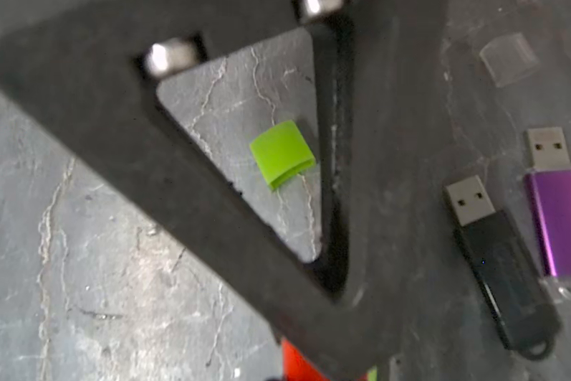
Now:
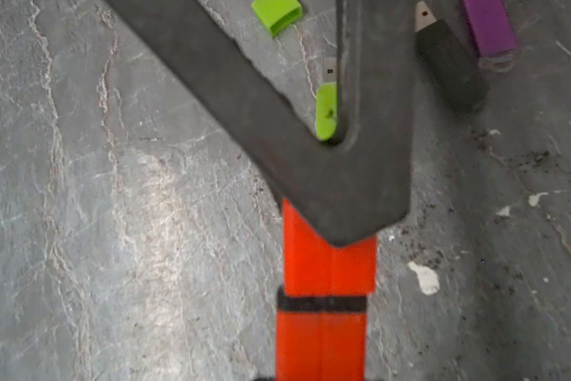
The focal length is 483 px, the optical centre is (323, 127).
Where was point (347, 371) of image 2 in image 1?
moved
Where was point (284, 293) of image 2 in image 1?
moved
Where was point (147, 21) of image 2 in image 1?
moved
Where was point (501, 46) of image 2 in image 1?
out of view
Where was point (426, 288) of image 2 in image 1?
out of view
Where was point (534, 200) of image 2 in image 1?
out of view
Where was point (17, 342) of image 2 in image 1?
out of view
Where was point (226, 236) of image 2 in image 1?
out of view
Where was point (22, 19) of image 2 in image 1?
out of view
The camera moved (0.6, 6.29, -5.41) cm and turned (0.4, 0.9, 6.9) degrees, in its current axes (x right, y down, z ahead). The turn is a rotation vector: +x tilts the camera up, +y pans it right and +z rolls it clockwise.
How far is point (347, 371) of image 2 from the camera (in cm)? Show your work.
Same point in image 1: it moved, so can't triangulate
Depth by eye ≈ 9.0 cm
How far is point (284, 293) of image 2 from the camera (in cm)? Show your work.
Same point in image 1: it moved, so can't triangulate
Depth by eye ≈ 8.8 cm
